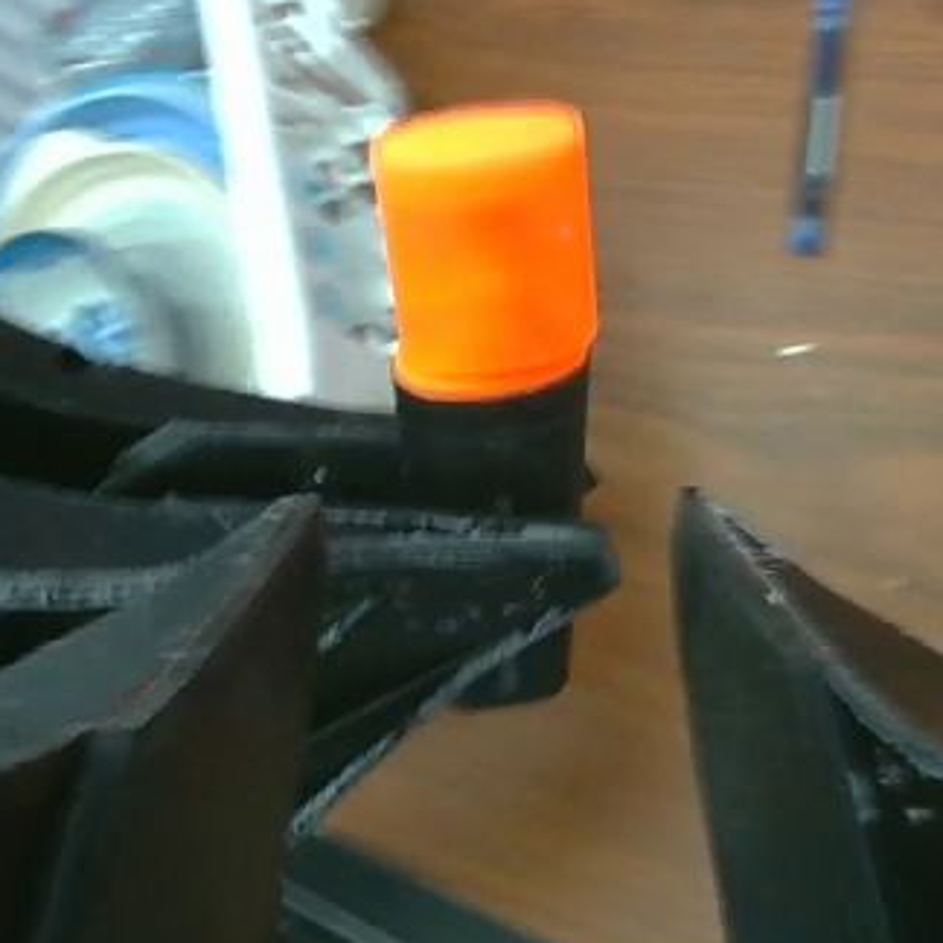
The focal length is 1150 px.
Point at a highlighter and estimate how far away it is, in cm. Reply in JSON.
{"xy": [484, 184], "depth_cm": 13.5}
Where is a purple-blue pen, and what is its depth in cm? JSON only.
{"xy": [833, 16], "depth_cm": 42.7}
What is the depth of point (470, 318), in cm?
14.5
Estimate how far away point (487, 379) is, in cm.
14.9
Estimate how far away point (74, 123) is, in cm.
50.0
